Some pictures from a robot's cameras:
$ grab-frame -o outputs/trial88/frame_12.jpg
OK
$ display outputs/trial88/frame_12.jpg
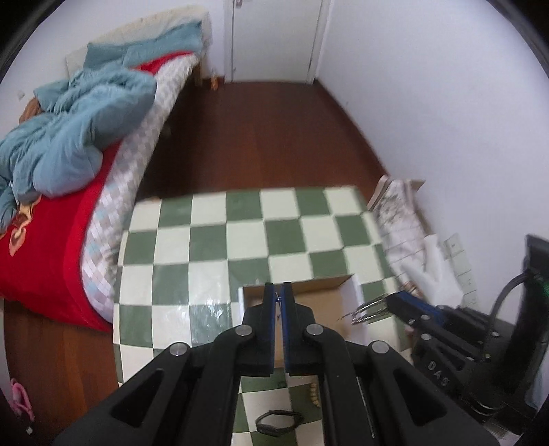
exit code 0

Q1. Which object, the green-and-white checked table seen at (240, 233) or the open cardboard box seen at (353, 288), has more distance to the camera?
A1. The green-and-white checked table

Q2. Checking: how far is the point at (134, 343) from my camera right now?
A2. 27.6 cm

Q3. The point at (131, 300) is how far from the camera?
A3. 31.3 cm

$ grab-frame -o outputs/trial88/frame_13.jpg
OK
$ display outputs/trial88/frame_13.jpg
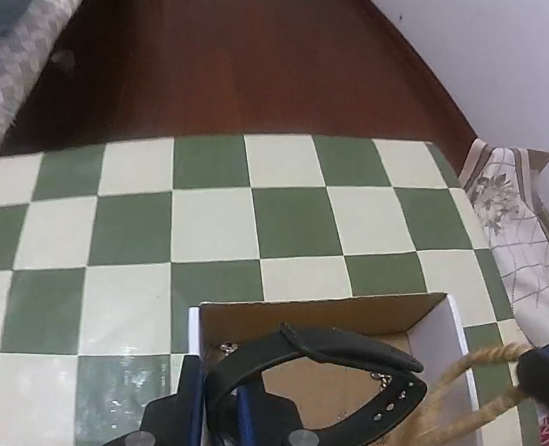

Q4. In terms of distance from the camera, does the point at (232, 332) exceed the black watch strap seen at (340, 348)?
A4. Yep

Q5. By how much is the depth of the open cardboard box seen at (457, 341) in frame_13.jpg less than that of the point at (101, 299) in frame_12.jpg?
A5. 8.4 cm

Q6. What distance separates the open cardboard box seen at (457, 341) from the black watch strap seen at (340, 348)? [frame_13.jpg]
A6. 15.8 cm

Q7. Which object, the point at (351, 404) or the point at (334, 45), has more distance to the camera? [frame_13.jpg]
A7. The point at (334, 45)

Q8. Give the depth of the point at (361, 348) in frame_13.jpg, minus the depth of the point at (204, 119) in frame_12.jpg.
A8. -120.9 cm

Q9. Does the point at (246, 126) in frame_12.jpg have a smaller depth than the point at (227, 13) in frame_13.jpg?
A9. Yep

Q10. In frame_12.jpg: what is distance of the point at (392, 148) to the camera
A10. 101.8 cm

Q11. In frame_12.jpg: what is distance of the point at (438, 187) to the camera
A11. 73.1 cm

